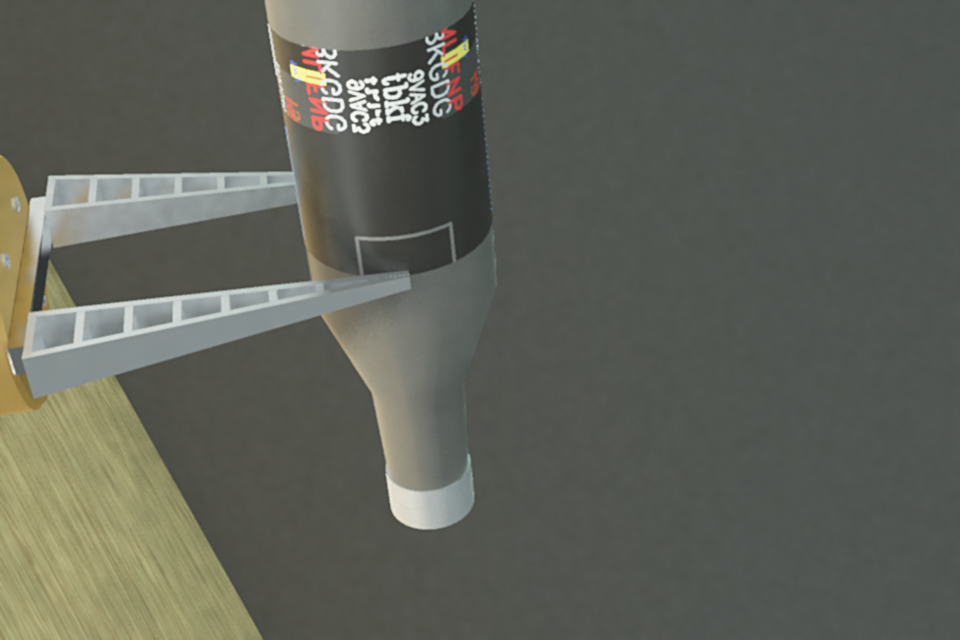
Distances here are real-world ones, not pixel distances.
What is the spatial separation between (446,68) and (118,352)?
0.124 meters

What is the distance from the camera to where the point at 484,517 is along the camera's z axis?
1.562m

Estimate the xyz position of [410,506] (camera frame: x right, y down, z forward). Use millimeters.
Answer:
(-24, 65, 557)

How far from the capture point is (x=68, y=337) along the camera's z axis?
0.474m

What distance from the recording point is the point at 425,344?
0.500 metres

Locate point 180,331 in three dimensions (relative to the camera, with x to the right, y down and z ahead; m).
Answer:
(-0.087, 0.003, 0.463)

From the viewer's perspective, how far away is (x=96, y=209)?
52.2cm

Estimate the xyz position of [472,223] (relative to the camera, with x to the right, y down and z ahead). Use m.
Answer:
(-0.002, -0.029, 0.486)

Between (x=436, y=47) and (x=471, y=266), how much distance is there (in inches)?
3.00

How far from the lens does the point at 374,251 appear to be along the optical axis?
0.478 meters

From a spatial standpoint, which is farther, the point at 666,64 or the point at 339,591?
the point at 666,64

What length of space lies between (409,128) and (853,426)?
3.889 feet

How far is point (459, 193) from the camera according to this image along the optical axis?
47.7 centimetres

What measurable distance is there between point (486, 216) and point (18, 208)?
14.7 cm

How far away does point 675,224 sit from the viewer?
5.303 ft

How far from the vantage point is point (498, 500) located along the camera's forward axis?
1565 mm

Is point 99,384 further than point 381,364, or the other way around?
point 99,384

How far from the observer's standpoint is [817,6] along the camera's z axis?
1659 mm

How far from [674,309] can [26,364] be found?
3.906 ft

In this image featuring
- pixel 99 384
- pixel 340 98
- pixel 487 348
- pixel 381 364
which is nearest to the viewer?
pixel 340 98

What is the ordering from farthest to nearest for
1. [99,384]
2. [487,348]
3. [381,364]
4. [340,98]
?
[487,348]
[99,384]
[381,364]
[340,98]

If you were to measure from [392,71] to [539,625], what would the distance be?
1.155 m
